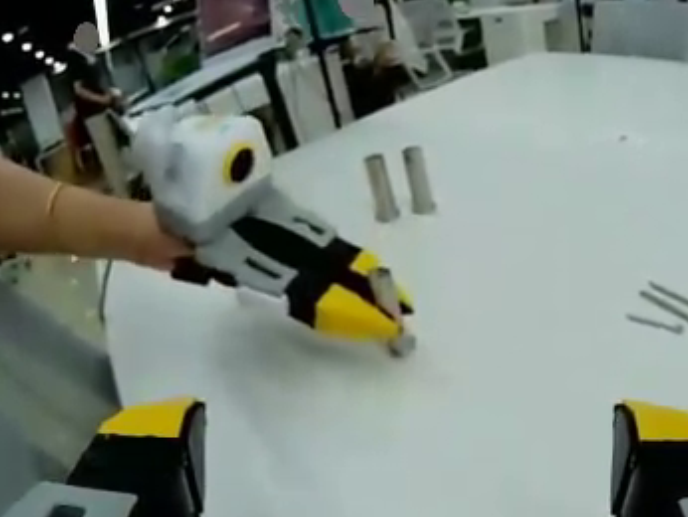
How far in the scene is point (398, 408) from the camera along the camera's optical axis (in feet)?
0.748

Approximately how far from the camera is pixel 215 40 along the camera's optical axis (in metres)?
0.862

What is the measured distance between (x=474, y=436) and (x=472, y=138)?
449 millimetres

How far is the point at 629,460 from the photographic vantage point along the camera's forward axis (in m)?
0.104

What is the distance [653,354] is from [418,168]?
0.262m

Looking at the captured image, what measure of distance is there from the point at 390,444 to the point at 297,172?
0.468m

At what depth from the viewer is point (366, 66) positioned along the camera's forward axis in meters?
2.343

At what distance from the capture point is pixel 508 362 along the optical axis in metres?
0.229

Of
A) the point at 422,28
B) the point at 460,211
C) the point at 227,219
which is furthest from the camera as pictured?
the point at 422,28

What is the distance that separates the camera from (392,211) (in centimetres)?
40.9

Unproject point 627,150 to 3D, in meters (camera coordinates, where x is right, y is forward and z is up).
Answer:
(0.327, 0.398, 0.122)

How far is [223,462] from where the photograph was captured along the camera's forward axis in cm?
22.4

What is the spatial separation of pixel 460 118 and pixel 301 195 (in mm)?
297

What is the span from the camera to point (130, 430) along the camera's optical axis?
0.126 meters

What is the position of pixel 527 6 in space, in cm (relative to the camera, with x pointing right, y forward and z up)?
(160.5, 302.6, 225.1)

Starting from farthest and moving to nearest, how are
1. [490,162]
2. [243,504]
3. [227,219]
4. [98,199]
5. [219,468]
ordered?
[490,162] > [98,199] > [227,219] > [219,468] > [243,504]

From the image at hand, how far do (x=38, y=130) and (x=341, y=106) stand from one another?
14.448 ft

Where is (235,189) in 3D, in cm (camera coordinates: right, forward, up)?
(-6.7, 24.9, 4.1)

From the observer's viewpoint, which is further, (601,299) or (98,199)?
(98,199)

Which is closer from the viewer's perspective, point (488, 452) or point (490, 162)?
point (488, 452)

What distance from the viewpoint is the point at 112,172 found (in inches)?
130.93

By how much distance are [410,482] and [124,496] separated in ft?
0.456

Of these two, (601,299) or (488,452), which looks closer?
(488,452)
